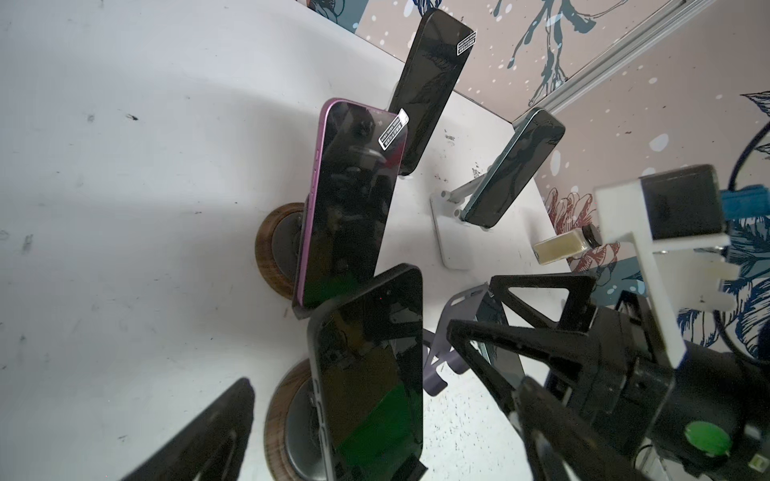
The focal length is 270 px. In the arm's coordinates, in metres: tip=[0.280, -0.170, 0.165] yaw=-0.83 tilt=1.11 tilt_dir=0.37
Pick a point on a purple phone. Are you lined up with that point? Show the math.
Purple phone: at (362, 134)
Where the gripper would land, going straight down: (335, 390)
Offset right in the picture ≈ -0.001 m
Offset up in the picture ≈ 0.140 m
Picture right, in the arm's axes = (cos(yaw), sin(yaw)) = (cos(-0.83), sin(-0.83)) = (0.675, -0.738)
Picture up, in the arm's axes = (-sin(yaw), cos(yaw)) = (0.738, 0.675)
Move = offset right * picture right + offset up * picture up = -0.001 * (0.675, -0.738) + 0.140 * (0.738, 0.675) = (0.103, 0.095) m
Target = tip + move = (0.280, -0.170) + (0.103, 0.095) = (0.383, -0.075) m
Length of the move = sqrt(0.103^2 + 0.095^2) = 0.140 m
Lined up (within 0.02 m)? 0.140 >= 0.02, so no
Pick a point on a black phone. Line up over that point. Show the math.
Black phone: at (365, 328)
Where the gripper would land, going straight down: (335, 390)
Offset right in the picture ≈ 0.008 m
Offset up in the picture ≈ 0.024 m
Picture right, in the arm's axes = (cos(yaw), sin(yaw)) = (cos(-0.83), sin(-0.83)) = (0.675, -0.738)
Picture up, in the arm's axes = (-sin(yaw), cos(yaw)) = (0.738, 0.675)
Move = offset right * picture right + offset up * picture up = 0.008 * (0.675, -0.738) + 0.024 * (0.738, 0.675) = (0.023, 0.010) m
Target = tip + move = (0.280, -0.170) + (0.023, 0.010) = (0.303, -0.160) m
Length of the move = sqrt(0.023^2 + 0.010^2) = 0.025 m
Already lined up (within 0.02 m)? 0.025 >= 0.02, so no
